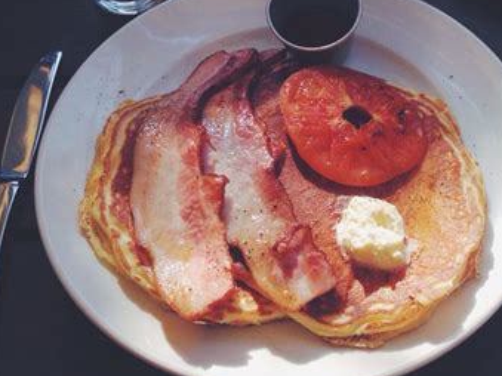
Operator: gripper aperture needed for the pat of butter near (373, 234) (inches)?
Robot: 1.3 in
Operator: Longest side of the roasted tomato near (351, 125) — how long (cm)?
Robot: 8.8 cm
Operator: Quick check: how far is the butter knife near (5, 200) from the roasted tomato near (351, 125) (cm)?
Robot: 19.7 cm
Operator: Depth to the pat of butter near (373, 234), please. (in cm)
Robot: 56.5 cm
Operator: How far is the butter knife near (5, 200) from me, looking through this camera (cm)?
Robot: 61.0 cm
